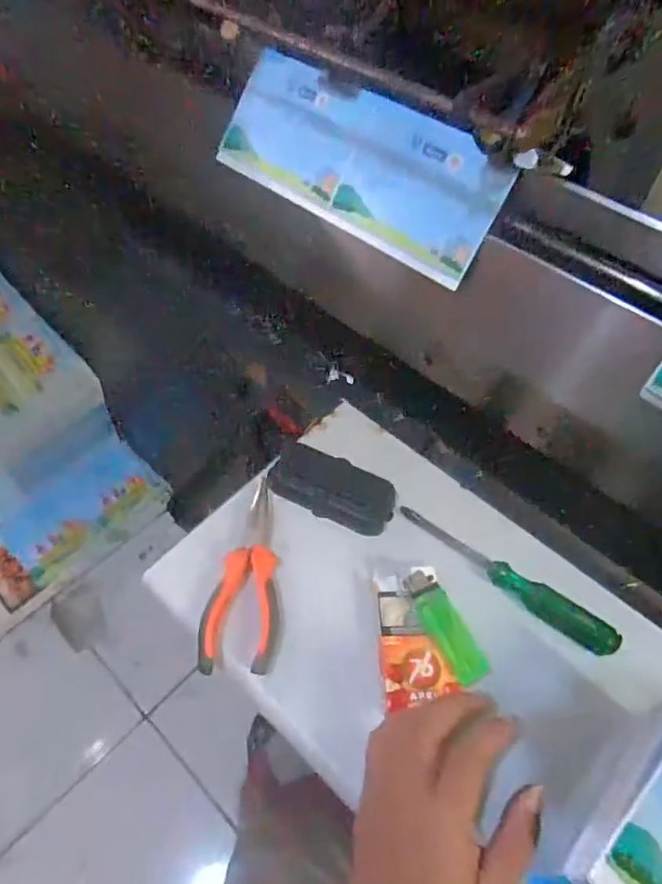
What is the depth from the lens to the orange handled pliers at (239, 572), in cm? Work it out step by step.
Edge pixels: (262, 476), (262, 675)
True span across the line of sight ~ 15.6 cm
Span in pixels = 675 - 476 = 199 px
Focal length ~ 570 px
Depth = focal length * true span / span in pixels = 570 * 15.6 / 199 = 44.7 cm
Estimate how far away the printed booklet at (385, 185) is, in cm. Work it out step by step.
Edge pixels: (243, 93), (490, 229)
True span across the line of sight ~ 27.0 cm
Span in pixels = sqrt((490 - 243)**2 + (229 - 93)**2) = 282 px
Depth = focal length * true span / span in pixels = 570 * 27.0 / 282 = 54.6 cm
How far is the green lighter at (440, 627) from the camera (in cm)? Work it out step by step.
Edge pixels: (410, 570), (478, 682)
True span across the line of sight ~ 9.4 cm
Span in pixels = sqrt((478 - 410)**2 + (682 - 570)**2) = 131 px
Depth = focal length * true span / span in pixels = 570 * 9.4 / 131 = 40.9 cm
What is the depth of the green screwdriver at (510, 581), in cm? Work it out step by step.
Edge pixels: (399, 507), (618, 650)
True span across the line of sight ~ 20.4 cm
Span in pixels = sqrt((618 - 399)**2 + (650 - 507)**2) = 262 px
Depth = focal length * true span / span in pixels = 570 * 20.4 / 262 = 44.4 cm
